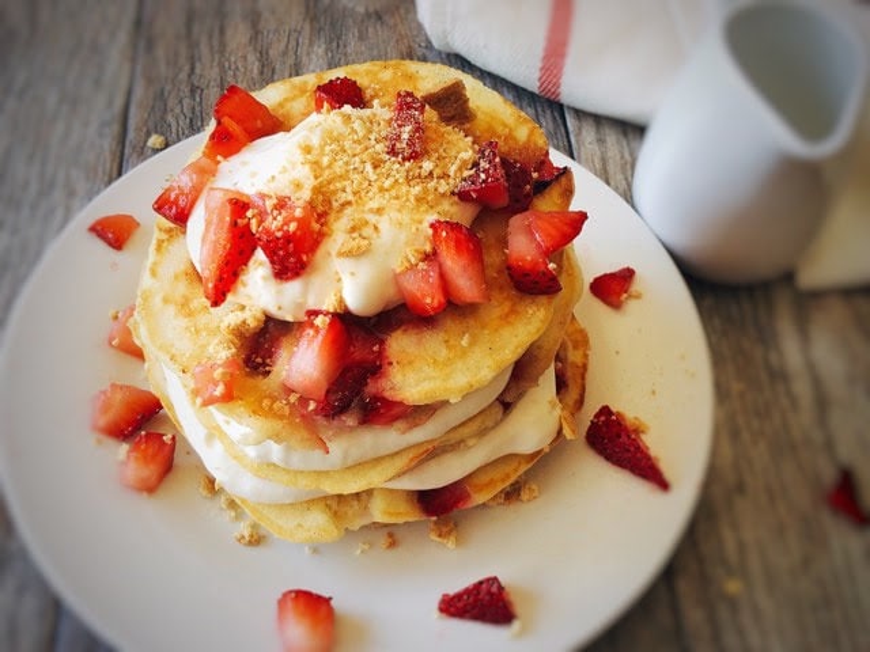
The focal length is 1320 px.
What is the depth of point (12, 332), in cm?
36.1
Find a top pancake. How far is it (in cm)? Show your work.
Pixel: (411, 342)
Edge pixels: (150, 363), (570, 192)
Apparent size = √((570 − 150)² + (363 − 192)²) = 453 px
Physical size ≈ 11.3 cm
Distance = focal length × physical size ÷ apparent size = 1320 × 11.3 ÷ 453 = 32.9 cm
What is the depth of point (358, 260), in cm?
31.6
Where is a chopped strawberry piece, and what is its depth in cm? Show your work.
Pixel: (224, 242)
Edge pixels: (218, 304), (230, 190)
Apparent size = √((230 − 218)² + (304 − 190)²) = 115 px
Physical size ≈ 2.8 cm
Distance = focal length × physical size ÷ apparent size = 1320 × 2.8 ÷ 115 = 32.1 cm
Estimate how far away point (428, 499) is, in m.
0.348
